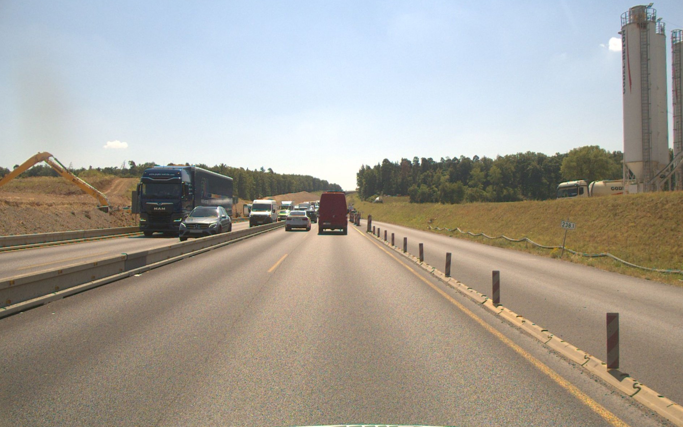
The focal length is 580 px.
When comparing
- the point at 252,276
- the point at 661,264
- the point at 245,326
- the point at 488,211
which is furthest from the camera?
the point at 488,211

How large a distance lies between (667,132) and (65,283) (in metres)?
59.9

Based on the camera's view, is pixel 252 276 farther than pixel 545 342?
Yes

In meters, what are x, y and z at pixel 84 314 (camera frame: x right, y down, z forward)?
(-3.78, 1.41, 8.61)

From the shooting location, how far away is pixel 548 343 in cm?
683

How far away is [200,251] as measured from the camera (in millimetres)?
20203

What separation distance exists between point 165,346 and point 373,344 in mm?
2355

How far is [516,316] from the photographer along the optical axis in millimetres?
8333

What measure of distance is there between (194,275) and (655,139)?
50978 mm

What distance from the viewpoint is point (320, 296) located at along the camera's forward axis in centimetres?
1065

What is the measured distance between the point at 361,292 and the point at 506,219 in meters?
33.5

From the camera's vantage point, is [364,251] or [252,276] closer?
[252,276]

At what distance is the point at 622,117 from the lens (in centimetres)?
5419

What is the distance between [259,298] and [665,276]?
11.2 meters

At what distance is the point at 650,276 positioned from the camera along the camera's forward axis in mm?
15667

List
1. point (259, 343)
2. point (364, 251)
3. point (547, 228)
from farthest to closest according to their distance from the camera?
point (547, 228)
point (364, 251)
point (259, 343)

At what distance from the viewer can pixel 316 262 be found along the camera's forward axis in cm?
1733

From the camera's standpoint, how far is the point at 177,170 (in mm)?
35216

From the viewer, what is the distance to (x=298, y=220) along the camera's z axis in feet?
140

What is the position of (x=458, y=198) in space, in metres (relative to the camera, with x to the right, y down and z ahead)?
(13.33, -1.63, 66.12)

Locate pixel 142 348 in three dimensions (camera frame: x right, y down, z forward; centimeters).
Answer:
(-220, 142, 649)

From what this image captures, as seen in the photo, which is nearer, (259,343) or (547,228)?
(259,343)

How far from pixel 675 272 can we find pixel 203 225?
789 inches
